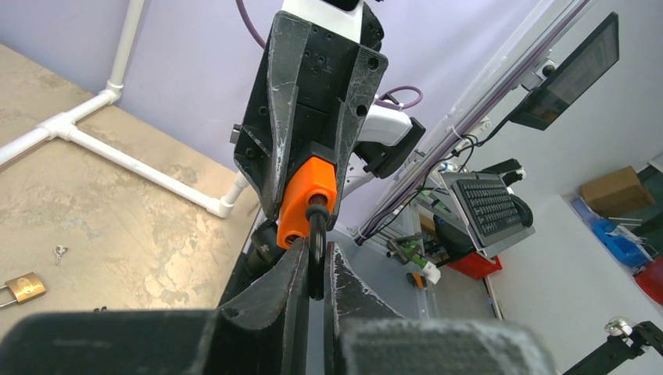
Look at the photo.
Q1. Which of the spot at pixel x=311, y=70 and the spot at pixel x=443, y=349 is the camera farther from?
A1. The spot at pixel x=311, y=70.

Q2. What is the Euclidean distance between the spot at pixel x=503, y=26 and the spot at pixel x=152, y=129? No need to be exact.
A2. 86 cm.

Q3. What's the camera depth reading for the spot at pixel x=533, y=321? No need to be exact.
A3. 257 cm.

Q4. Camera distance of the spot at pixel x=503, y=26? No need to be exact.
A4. 72 cm.

